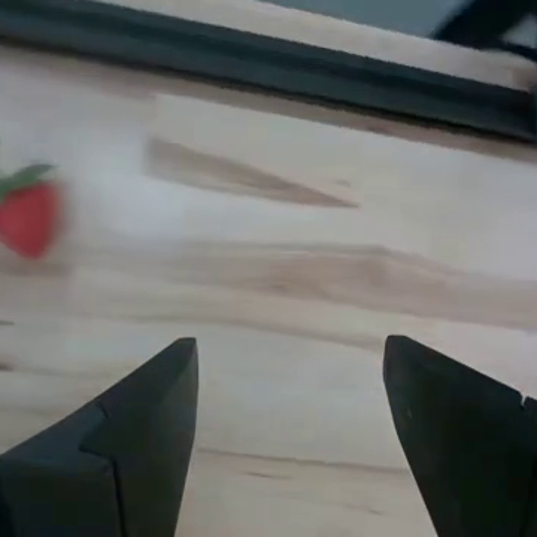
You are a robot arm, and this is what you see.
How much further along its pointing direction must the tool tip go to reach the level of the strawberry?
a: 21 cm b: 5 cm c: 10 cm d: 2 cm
c
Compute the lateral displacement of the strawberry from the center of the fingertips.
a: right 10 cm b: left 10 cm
b
